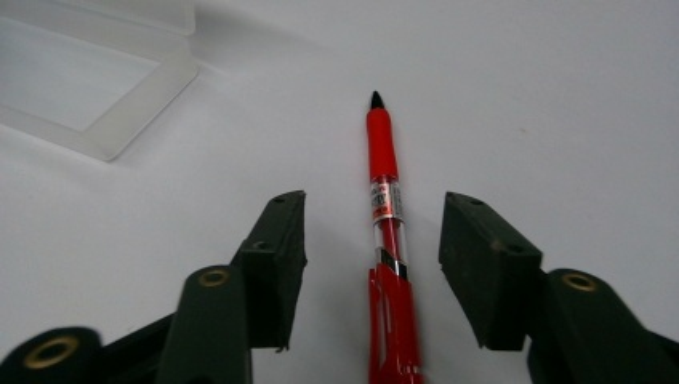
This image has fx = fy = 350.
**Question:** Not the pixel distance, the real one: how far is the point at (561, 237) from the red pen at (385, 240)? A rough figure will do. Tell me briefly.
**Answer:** That's roughly 7 cm.

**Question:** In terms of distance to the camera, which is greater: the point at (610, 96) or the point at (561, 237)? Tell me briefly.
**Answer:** That's the point at (610, 96).

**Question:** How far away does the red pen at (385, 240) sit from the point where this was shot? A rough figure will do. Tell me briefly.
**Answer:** Close to 12 cm.

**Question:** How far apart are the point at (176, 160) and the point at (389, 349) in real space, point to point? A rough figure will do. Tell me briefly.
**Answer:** Approximately 12 cm.

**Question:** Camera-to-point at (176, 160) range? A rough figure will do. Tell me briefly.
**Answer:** 15 cm or so.

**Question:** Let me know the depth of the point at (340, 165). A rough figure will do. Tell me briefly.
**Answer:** Maybe 15 cm.

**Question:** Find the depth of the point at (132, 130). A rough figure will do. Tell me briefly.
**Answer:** Maybe 16 cm.

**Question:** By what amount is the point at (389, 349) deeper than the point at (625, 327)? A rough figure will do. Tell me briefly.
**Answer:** 5 cm, approximately.

